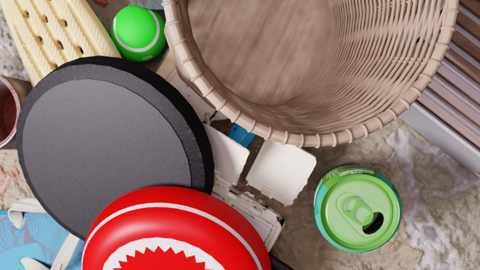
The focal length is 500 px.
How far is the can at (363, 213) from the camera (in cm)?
53.8
